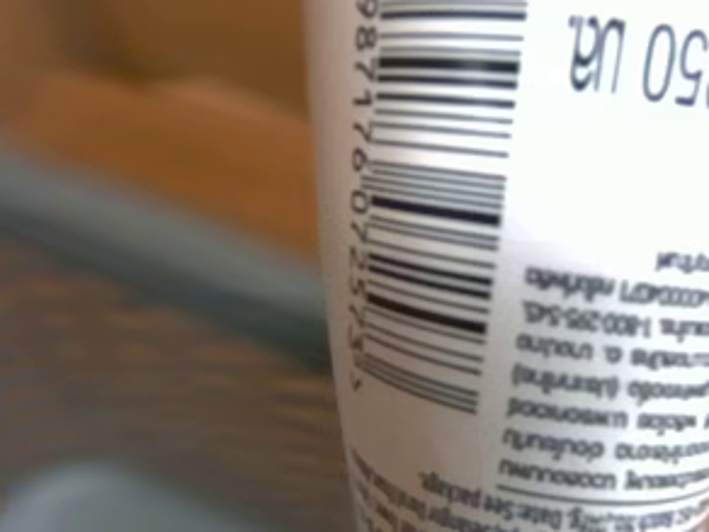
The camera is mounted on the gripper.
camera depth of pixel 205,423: 37.0 centimetres.
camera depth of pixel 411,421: 6.2 centimetres.
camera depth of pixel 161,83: 72.3 centimetres.
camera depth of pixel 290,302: 25.6 centimetres.
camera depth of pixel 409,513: 6.4 centimetres.
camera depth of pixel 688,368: 5.3 centimetres.
